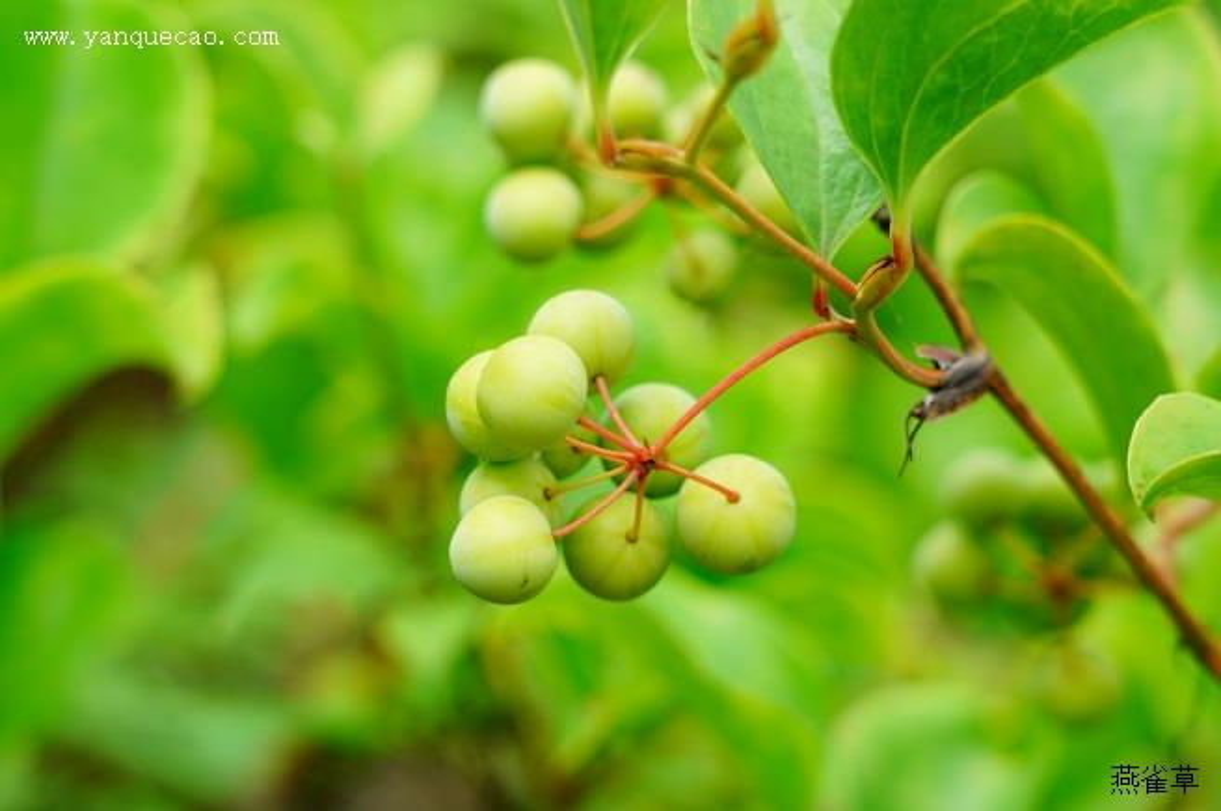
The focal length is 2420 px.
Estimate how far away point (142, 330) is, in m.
0.25
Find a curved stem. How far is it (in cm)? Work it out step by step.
Pixel: (732, 201)
Edges: (624, 142), (855, 285)
Size in pixels = sqrt((855 - 624)^2 + (285 - 142)^2) = 272 px
True size ≈ 2.0 cm
Distance from the camera = focal length * true size / size in pixels = 2420 * 2.0 / 272 = 17.8 cm
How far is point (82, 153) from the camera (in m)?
0.27
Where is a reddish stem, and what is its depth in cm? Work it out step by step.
Pixel: (743, 374)
Edges: (652, 447), (849, 322)
Size in pixels = sqrt((849 - 652)^2 + (447 - 322)^2) = 233 px
True size ≈ 1.7 cm
Distance from the camera = focal length * true size / size in pixels = 2420 * 1.7 / 233 = 17.7 cm
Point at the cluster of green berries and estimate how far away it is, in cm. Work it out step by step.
Pixel: (628, 447)
Edges: (449, 395), (777, 555)
Size in pixels = sqrt((777 - 449)^2 + (555 - 395)^2) = 365 px
True size ≈ 2.7 cm
Distance from the camera = focal length * true size / size in pixels = 2420 * 2.7 / 365 = 17.9 cm
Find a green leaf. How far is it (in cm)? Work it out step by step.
Pixel: (1076, 313)
Edges: (998, 220), (1149, 400)
Size in pixels = sqrt((1149 - 998)^2 + (400 - 220)^2) = 235 px
True size ≈ 1.9 cm
Distance from the camera = focal length * true size / size in pixels = 2420 * 1.9 / 235 = 19.6 cm
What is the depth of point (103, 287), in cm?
24.5
